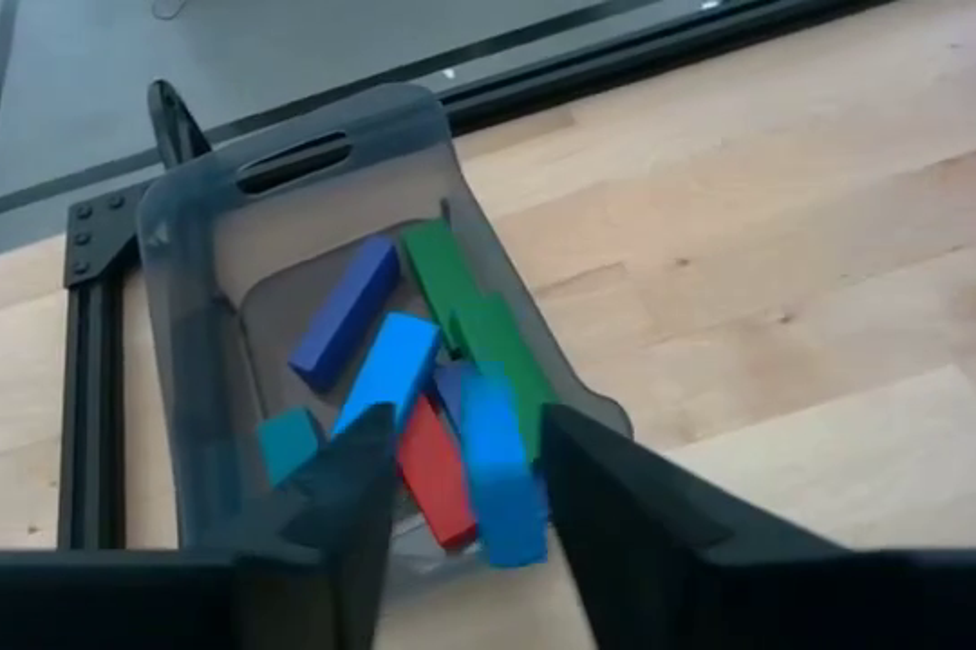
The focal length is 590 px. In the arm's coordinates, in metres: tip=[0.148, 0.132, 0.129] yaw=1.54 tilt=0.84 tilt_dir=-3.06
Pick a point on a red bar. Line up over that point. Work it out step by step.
Red bar: at (432, 473)
Where the gripper would land: (479, 545)
Offset right in the image ≈ -0.017 m
Offset up in the image ≈ 0.023 m
Image right, in the arm's axes = (cos(yaw), sin(yaw)) = (cos(1.54), sin(1.54)) = (0.031, 1.000)
Image up, in the arm's axes = (-sin(yaw), cos(yaw)) = (-1.000, 0.031)
Move = offset right * image right + offset up * image up = -0.017 * (0.031, 1.000) + 0.023 * (-1.000, 0.031) = (-0.024, -0.016) m
Goal = tip + move = (0.148, 0.132) + (-0.024, -0.016) = (0.124, 0.116) m
Distance to move = sqrt((-0.024)^2 + (-0.016)^2) = 0.029 m
Lined up before moving (within 0.02 m)? 0.029 >= 0.02, so no
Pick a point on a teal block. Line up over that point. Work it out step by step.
Teal block: at (284, 443)
Where the gripper would land: (479, 545)
Offset right in the image ≈ -0.082 m
Offset up in the image ≈ 0.042 m
Image right, in the arm's axes = (cos(yaw), sin(yaw)) = (cos(1.54), sin(1.54)) = (0.031, 1.000)
Image up, in the arm's axes = (-sin(yaw), cos(yaw)) = (-1.000, 0.031)
Move = offset right * image right + offset up * image up = -0.082 * (0.031, 1.000) + 0.042 * (-1.000, 0.031) = (-0.045, -0.081) m
Goal = tip + move = (0.148, 0.132) + (-0.045, -0.081) = (0.103, 0.051) m
Distance to move = sqrt((-0.045)^2 + (-0.081)^2) = 0.093 m
Lined up before moving (within 0.02 m)? 0.093 >= 0.02, so no
